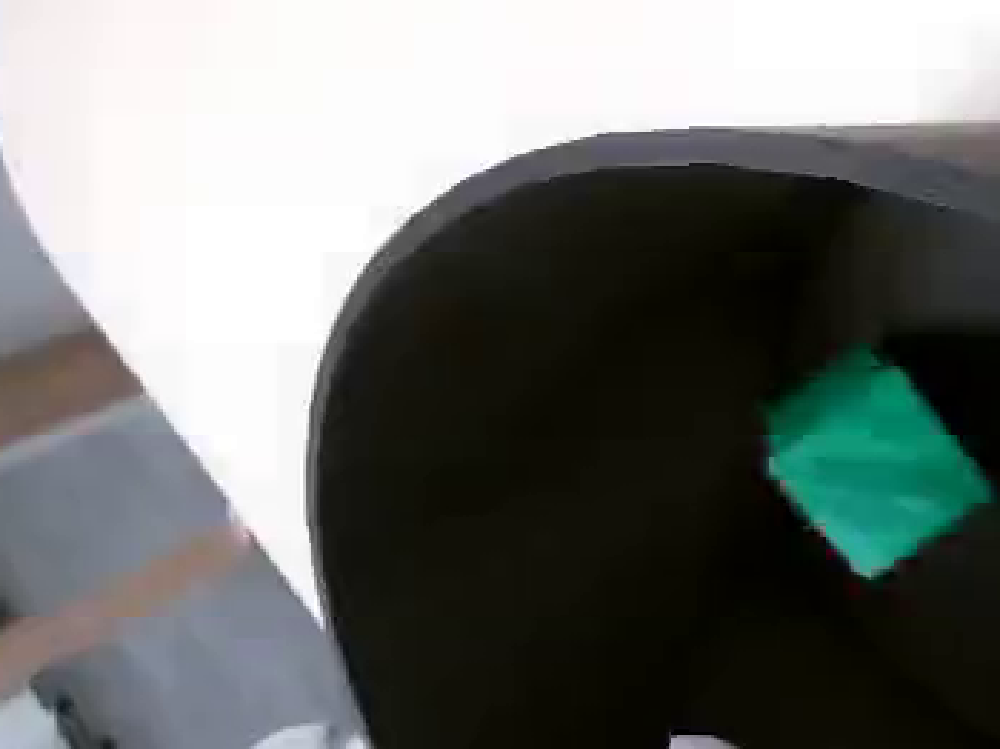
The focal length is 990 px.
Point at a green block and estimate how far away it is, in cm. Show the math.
Location: (864, 455)
Edge pixels: (808, 385), (927, 538)
Span in pixels = √((927 − 808)² + (538 − 385)²) = 194 px
Physical span ≈ 3.2 cm
Depth = focal length × physical span ÷ span in pixels = 990 × 3.2 ÷ 194 = 16.3 cm
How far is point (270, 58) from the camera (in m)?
0.264
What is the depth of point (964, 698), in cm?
18.6
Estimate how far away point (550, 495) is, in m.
0.171
